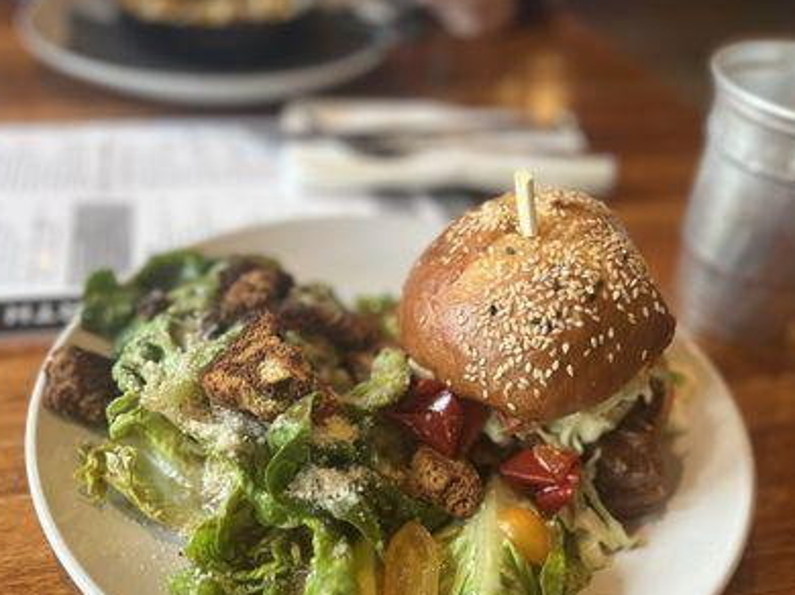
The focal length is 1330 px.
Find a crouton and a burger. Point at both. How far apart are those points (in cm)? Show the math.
Crouton: pixel (259, 371), depth ≈ 47.5 cm
Burger: pixel (549, 349), depth ≈ 47.4 cm
Gap across the image ≈ 10.4 cm
Depth gap = 47.5 − 47.4 = 0.1 cm
Straight-line distance = √(gap across the image² + depth gap²) = √(10.4² + 0.1²) = 10.4 cm
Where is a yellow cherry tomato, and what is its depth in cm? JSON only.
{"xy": [410, 575], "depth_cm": 46.5}
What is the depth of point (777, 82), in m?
0.618
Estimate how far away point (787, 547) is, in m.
0.524
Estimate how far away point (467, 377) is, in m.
0.487
